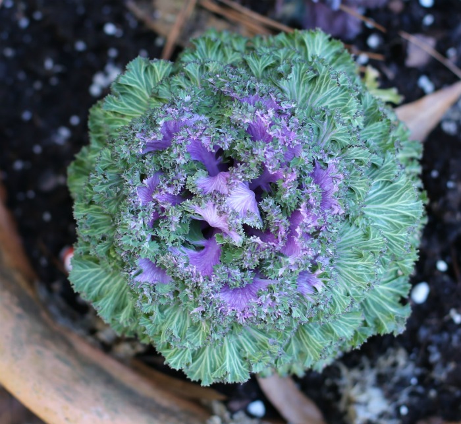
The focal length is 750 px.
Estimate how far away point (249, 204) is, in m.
0.459
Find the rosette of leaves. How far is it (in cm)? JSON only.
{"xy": [245, 206], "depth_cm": 45.8}
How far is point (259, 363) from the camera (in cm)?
50.7
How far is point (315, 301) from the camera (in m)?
0.480
